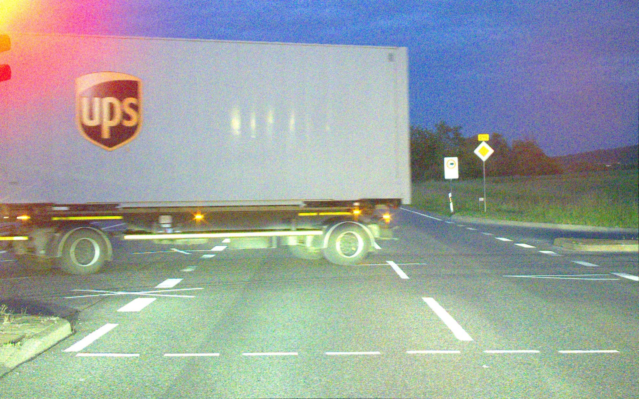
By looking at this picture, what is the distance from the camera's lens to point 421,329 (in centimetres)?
1172

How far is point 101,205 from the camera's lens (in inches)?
757

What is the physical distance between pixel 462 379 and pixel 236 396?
183cm

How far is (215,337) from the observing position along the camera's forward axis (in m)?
11.2

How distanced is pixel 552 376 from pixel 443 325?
3.13m

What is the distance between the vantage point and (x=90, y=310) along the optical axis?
13499 mm

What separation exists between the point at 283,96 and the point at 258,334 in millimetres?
9064

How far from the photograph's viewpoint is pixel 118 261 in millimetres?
19140

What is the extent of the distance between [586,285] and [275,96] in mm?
6326

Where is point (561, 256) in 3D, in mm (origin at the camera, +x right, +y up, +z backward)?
(5074, -1255, -23704)

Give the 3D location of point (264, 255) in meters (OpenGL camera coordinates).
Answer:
(-1.09, -1.23, -23.51)

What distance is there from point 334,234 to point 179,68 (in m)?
3.99

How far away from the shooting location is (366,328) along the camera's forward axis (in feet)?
38.9

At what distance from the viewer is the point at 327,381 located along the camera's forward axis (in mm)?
8691

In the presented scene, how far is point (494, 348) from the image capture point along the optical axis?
10.5 metres

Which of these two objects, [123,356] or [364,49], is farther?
[364,49]

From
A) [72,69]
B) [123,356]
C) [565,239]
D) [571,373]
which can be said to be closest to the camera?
[571,373]

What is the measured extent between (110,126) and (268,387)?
11.2m

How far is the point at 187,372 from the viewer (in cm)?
913

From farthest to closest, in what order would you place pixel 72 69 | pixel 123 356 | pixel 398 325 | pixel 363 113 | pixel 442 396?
pixel 363 113 → pixel 72 69 → pixel 398 325 → pixel 123 356 → pixel 442 396

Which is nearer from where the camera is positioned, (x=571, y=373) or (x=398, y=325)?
(x=571, y=373)

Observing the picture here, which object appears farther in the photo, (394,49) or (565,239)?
(565,239)

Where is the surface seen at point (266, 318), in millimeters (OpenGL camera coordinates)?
(-567, -1364, -12745)
